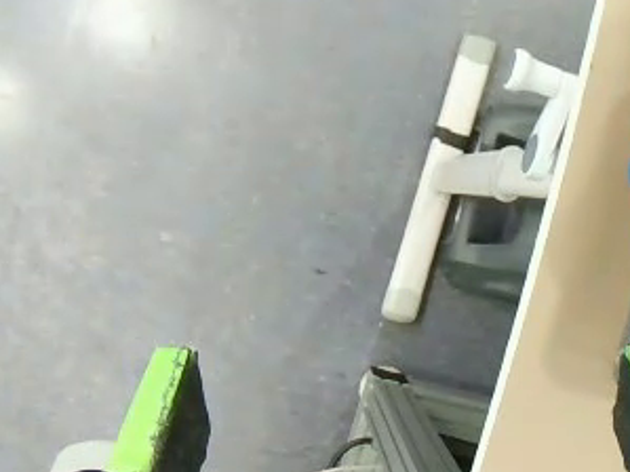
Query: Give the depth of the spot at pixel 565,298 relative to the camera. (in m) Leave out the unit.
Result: 0.45
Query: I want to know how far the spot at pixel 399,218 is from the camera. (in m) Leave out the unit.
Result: 1.31
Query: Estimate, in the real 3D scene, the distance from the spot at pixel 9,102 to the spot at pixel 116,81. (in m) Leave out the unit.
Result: 0.20
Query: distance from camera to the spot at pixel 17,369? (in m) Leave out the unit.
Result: 1.30
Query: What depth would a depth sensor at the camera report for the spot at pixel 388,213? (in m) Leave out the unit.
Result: 1.31
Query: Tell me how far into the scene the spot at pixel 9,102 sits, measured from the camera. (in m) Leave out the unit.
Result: 1.26
